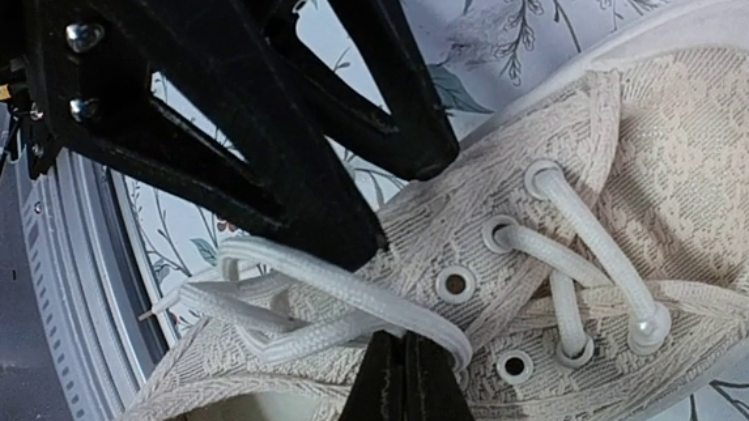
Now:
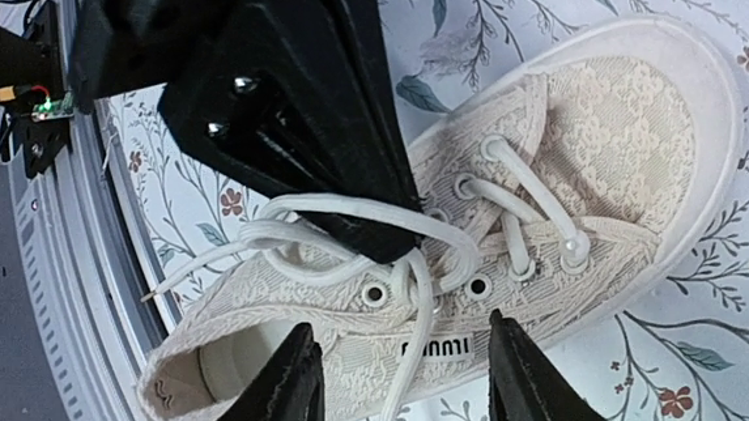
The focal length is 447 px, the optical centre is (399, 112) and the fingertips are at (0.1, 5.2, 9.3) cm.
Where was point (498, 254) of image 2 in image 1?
[544, 327]
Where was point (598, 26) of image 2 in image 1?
[685, 3]
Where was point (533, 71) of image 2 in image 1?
[600, 66]
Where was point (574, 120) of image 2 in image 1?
[653, 134]
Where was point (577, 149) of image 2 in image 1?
[655, 175]
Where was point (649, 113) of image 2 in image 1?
out of view
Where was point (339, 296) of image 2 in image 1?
[333, 366]
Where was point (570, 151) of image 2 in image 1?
[646, 176]
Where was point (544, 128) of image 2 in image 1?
[615, 152]
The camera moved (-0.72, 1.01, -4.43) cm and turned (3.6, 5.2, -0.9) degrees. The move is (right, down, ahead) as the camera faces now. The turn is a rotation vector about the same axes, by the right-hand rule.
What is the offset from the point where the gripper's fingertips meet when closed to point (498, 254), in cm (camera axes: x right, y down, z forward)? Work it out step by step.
Same point in image 1: (544, 327)
Lens distortion: too large to triangulate
Depth: about 13.0 cm
Right of the camera: about 3.0 cm
Down from the camera: about 4.3 cm
Offset = (right, down, depth) - fingertips = (3.0, 4.3, 13.0) - (0.1, 5.2, 9.3) = (2.9, -0.9, 3.7) cm
Between the fingers? no
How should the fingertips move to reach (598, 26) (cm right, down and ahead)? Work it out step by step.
Same point in image 1: (685, 3)
Lens distortion: too large to triangulate
Depth: about 14.1 cm
Right of the camera: about 6.8 cm
Down from the camera: about -2.9 cm
Offset = (right, down, depth) - fingertips = (6.8, -2.9, 14.1) - (0.1, 5.2, 9.3) = (6.7, -8.1, 4.8) cm
Between the fingers? no
